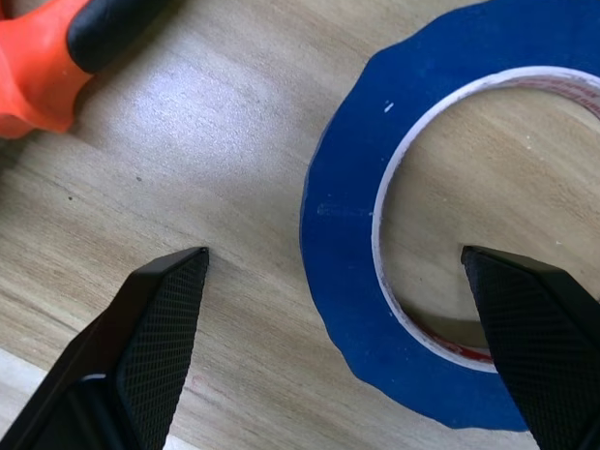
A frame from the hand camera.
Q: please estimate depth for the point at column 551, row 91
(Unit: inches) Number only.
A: 4.0
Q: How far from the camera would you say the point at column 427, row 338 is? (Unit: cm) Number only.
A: 10.5
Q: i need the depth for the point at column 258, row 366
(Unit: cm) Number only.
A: 11.1
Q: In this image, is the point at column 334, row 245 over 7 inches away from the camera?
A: No.
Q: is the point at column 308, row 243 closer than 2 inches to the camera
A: No.
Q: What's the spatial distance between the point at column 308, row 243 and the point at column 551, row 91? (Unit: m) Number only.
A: 0.077
